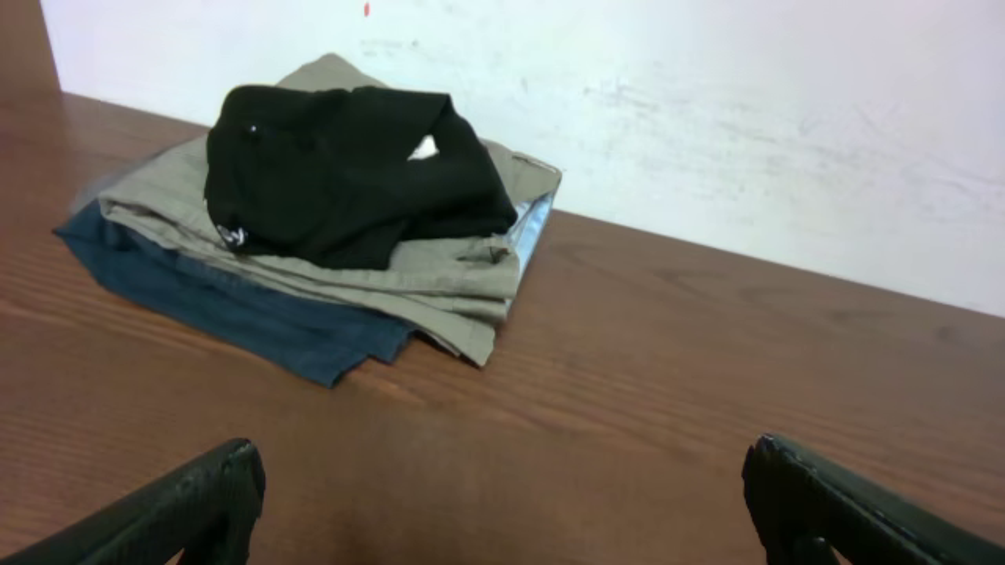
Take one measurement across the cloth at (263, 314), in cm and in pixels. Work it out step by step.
True span ≈ 22.7 cm
Edge pixels: (58, 235), (386, 362)
Span in pixels = √((386 − 58)² + (362 − 235)²) = 352 px
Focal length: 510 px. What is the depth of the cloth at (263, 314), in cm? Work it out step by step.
Depth = focal length × true span ÷ span in pixels = 510 × 22.7 ÷ 352 = 32.9 cm
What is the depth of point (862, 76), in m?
0.510
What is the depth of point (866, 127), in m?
0.535
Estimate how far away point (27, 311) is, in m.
0.306
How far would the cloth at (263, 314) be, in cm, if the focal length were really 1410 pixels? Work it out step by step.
Depth = focal length × true span ÷ span in pixels = 1410 × 22.7 ÷ 352 = 90.9 cm
